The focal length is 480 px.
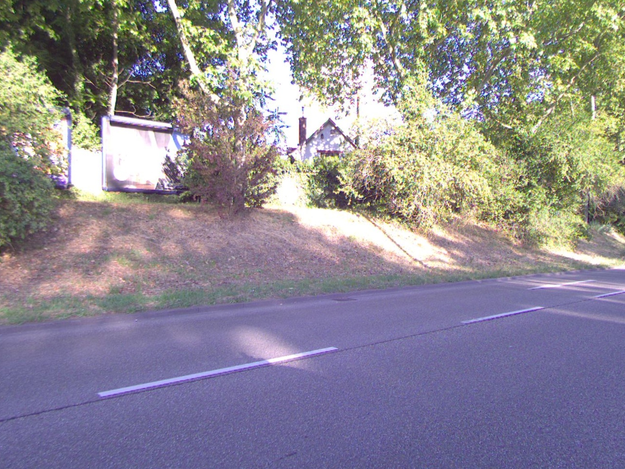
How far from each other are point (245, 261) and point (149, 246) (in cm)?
263

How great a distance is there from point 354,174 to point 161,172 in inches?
333

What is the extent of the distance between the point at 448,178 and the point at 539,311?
1057 cm

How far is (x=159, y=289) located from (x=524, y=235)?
20.9m

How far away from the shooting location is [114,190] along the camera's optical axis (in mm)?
19281

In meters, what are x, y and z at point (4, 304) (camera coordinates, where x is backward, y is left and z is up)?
(-8.52, 5.45, -1.19)

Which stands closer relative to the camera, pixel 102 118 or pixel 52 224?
pixel 52 224

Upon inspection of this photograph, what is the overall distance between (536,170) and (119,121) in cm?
2186

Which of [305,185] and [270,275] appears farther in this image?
[305,185]

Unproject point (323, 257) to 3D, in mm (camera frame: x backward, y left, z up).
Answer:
(-15441, -351, -695)

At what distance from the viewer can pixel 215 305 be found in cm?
947

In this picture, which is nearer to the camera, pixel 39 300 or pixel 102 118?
pixel 39 300

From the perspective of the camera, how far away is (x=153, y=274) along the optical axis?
1162 centimetres

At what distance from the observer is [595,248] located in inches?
1145

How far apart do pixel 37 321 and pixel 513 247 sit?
21.6 m

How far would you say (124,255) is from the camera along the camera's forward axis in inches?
483

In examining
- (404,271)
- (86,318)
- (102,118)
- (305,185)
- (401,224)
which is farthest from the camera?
(305,185)

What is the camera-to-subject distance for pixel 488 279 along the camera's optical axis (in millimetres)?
15803

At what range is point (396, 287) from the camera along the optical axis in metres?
12.9

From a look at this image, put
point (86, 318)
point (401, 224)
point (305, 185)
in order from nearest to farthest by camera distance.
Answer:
point (86, 318)
point (401, 224)
point (305, 185)

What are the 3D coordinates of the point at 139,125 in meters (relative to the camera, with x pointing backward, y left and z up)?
(-19.77, 7.13, 4.32)

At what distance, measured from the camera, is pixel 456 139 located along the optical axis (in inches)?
850

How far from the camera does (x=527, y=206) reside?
26018 millimetres
